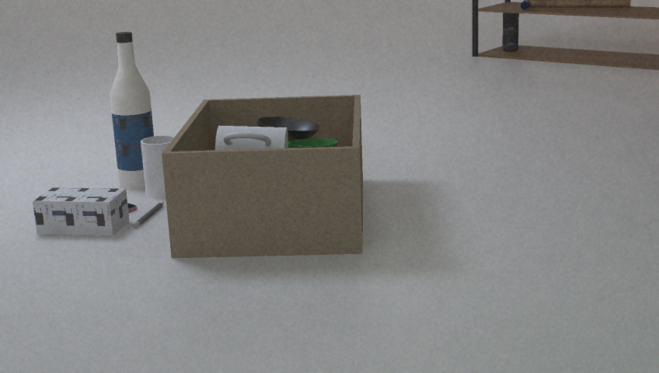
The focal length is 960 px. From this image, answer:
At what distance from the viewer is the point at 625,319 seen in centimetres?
122.9

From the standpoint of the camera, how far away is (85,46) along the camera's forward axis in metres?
3.794

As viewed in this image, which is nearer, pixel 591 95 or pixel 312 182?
pixel 312 182

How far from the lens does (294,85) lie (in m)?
2.833

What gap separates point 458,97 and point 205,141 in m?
1.005

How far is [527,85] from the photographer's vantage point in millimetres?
2712

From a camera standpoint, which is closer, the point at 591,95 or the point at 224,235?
the point at 224,235

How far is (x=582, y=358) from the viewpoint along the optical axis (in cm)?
113.2

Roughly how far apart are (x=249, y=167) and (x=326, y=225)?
150 mm

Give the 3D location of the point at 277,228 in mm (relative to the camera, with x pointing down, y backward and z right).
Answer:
(66, -1482, -80)

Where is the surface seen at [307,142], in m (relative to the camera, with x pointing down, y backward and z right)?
(-0.077, -1.675, -0.039)

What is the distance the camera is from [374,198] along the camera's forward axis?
5.765 feet

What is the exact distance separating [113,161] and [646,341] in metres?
1.277

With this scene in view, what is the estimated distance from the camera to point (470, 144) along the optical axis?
6.890 ft

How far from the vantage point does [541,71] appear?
9.545ft

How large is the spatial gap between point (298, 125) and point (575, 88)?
116.9 cm
